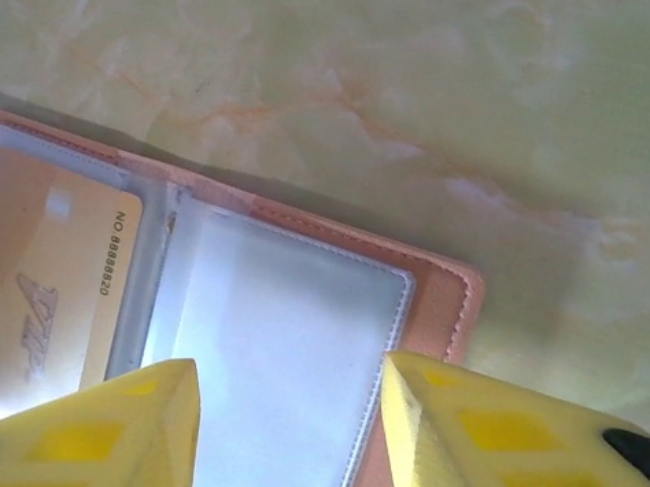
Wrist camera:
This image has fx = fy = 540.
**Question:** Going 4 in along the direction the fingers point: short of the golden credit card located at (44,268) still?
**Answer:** no

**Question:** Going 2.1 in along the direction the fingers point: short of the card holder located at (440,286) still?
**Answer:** no

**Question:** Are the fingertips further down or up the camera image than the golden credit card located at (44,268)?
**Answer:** down

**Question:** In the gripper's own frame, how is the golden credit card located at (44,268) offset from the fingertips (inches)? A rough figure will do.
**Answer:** left by 3, down by 1 and forward by 3

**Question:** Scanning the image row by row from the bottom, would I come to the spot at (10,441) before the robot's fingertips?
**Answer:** yes

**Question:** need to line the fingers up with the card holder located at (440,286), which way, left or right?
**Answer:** right

